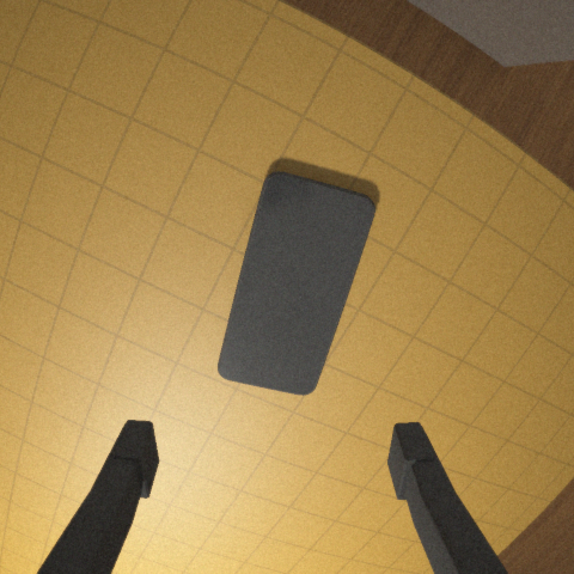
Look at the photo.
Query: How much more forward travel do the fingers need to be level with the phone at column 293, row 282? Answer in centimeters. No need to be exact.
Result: roughly 20 centimeters
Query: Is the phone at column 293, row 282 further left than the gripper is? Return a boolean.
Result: false
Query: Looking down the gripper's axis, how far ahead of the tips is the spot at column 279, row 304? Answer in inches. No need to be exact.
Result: roughly 8 inches
